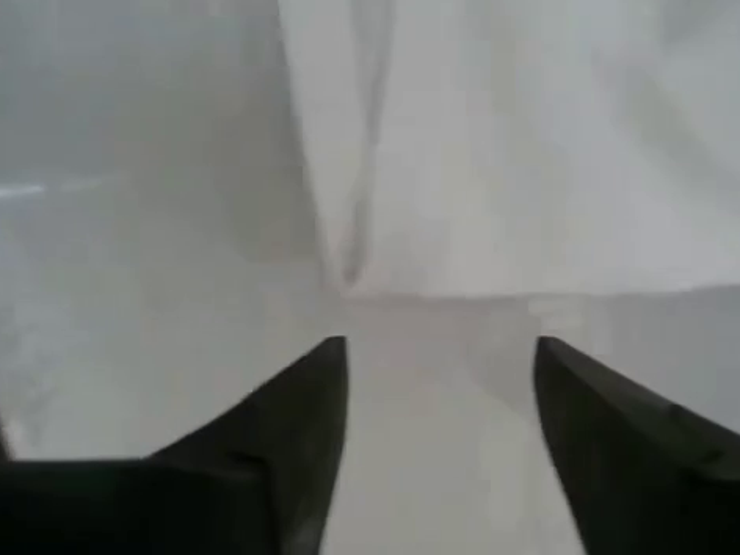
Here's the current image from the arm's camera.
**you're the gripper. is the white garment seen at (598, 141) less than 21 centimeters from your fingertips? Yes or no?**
yes

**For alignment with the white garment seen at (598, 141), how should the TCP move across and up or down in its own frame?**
right by 5.3 centimeters, up by 3.9 centimeters

